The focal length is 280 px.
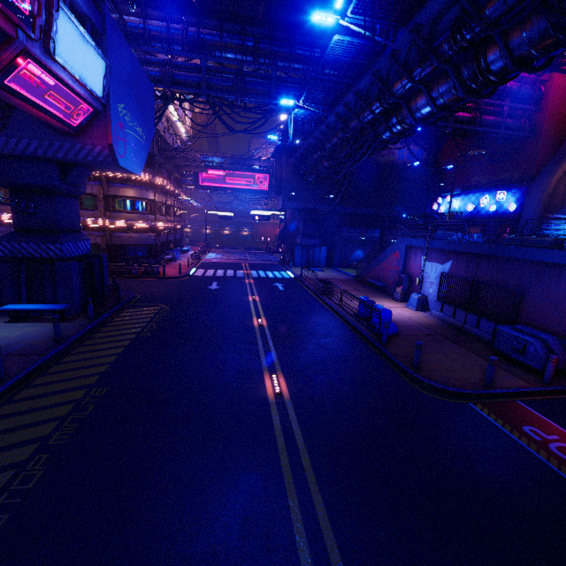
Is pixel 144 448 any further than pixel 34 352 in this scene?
No

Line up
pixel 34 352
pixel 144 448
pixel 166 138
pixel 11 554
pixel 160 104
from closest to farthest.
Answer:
pixel 11 554 < pixel 144 448 < pixel 34 352 < pixel 160 104 < pixel 166 138

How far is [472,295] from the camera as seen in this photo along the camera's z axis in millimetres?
15508

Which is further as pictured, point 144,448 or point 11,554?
point 144,448

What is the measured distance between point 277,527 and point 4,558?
13.7 ft

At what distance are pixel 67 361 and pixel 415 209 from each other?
38.5 m

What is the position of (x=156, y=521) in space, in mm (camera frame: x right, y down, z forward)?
(-2195, 4152, 4930)

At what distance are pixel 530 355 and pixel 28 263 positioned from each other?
2205cm

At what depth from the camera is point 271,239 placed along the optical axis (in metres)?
77.5

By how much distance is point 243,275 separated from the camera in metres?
29.2

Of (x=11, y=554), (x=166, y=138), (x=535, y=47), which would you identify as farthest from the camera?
(x=166, y=138)

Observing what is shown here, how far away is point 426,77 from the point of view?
11.5 meters

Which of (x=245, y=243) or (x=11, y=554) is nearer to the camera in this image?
(x=11, y=554)

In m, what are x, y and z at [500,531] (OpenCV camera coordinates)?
(3.90, 4.47, 5.08)

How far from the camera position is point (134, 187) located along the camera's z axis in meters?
28.2

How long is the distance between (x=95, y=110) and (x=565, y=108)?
35.9 m

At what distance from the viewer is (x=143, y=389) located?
8.71 meters

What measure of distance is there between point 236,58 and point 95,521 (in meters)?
25.9

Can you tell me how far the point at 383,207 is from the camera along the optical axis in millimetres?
36969

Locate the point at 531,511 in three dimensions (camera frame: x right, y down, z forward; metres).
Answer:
(4.83, 4.44, 5.50)

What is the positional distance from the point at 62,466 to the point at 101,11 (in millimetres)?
16211

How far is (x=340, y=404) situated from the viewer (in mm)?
8516

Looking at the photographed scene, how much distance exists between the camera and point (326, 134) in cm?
2214
